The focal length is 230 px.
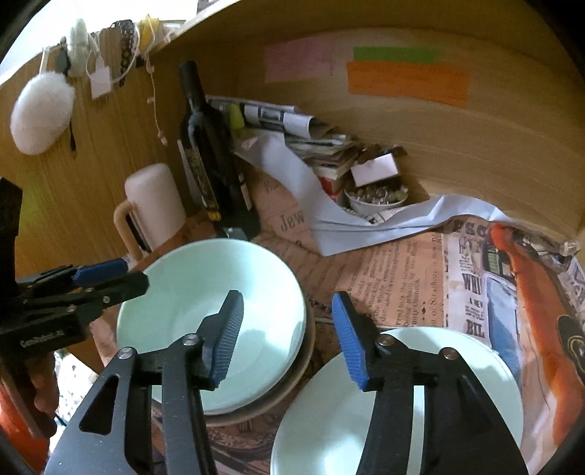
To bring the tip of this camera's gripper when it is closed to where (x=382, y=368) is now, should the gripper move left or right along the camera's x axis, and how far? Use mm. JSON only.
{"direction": "right", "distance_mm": 31}

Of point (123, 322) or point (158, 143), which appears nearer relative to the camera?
point (123, 322)

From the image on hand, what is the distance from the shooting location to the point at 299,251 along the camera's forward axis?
0.30m

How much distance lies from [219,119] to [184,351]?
287 millimetres

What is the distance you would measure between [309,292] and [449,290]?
0.17 m

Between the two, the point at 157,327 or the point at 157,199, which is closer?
the point at 157,327

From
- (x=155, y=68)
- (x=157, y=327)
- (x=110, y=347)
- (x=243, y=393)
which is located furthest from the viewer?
(x=155, y=68)

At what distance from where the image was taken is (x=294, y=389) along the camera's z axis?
0.15m

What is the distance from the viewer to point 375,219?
0.31 metres

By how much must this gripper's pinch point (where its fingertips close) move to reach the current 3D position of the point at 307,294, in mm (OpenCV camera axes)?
(22, 20, 110)

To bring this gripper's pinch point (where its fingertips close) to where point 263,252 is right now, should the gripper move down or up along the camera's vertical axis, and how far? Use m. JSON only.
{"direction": "up", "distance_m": 0.028}

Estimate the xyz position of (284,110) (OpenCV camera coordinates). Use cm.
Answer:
(-0.2, -18.4, 27.8)

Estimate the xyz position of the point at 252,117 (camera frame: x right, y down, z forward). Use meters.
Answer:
(-0.052, -0.193, 0.308)

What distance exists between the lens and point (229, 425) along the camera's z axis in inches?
4.94

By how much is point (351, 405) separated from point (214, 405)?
0.316ft

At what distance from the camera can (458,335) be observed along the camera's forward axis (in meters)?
0.13

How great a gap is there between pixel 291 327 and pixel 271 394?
4.6cm

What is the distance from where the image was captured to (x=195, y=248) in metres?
0.18

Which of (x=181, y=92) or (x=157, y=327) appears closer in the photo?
(x=157, y=327)

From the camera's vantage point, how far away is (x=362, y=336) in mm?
79

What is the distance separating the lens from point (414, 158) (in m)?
0.32

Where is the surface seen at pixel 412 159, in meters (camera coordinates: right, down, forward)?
(0.219, -0.142, 0.325)

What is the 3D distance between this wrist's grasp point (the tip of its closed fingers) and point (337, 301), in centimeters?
3.3

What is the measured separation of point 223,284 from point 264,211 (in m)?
0.17

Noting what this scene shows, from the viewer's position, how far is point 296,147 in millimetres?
307

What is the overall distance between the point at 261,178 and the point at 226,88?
26.8 centimetres

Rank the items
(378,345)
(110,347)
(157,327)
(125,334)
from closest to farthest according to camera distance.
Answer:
(378,345), (125,334), (157,327), (110,347)
